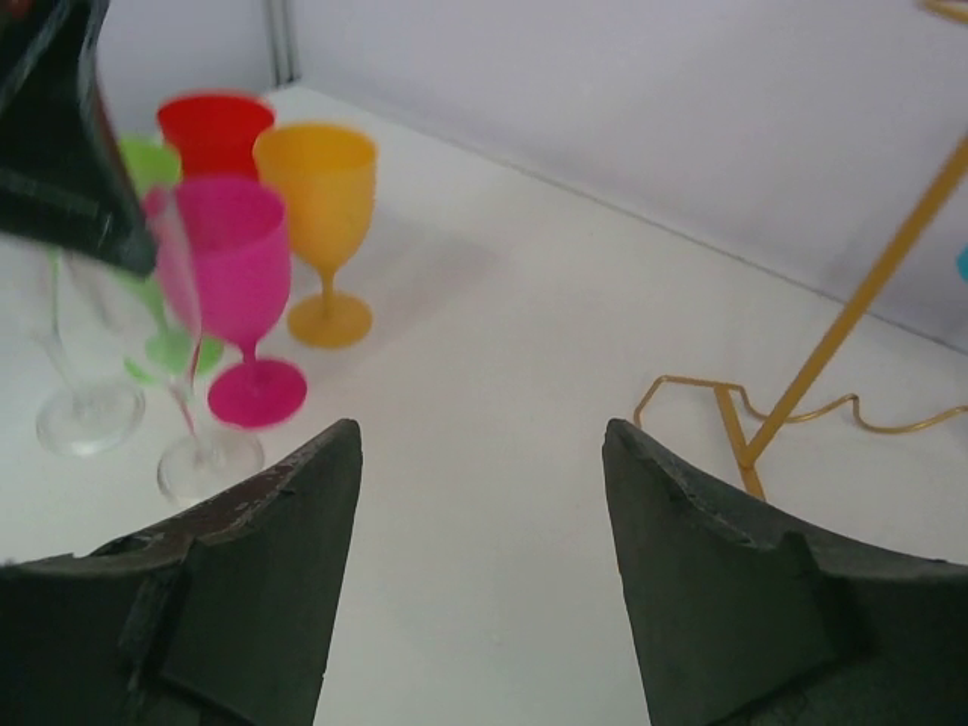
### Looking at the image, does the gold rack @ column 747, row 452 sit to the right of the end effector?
Yes

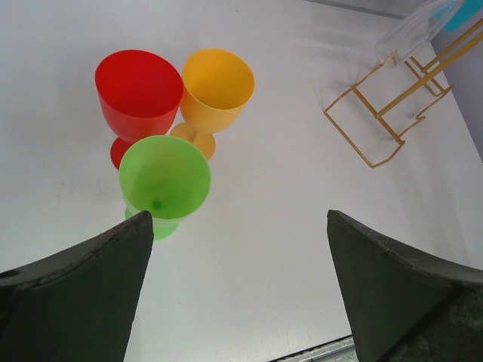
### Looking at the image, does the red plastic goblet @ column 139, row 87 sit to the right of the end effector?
No

